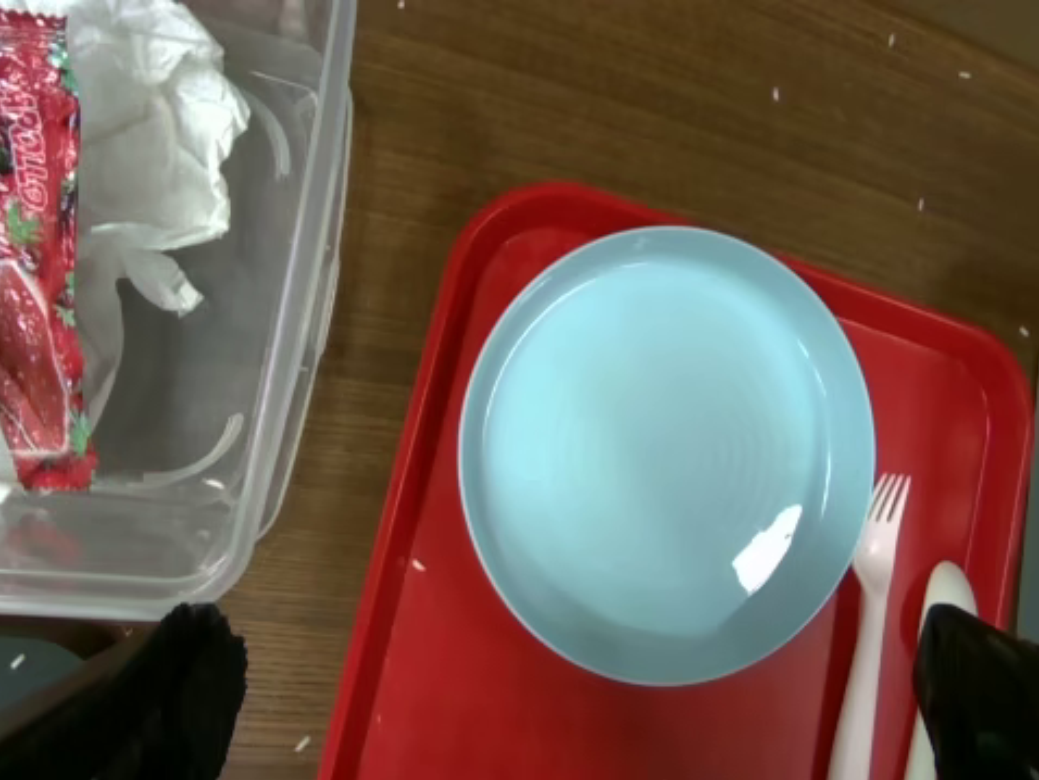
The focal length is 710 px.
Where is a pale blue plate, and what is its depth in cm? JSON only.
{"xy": [668, 433], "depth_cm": 30.4}
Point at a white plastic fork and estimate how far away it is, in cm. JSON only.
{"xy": [885, 511], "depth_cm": 33.2}
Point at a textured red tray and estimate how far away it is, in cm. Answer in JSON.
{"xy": [464, 705], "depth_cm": 27.6}
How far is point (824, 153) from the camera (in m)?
0.34
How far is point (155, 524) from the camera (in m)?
0.24
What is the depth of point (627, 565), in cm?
29.5
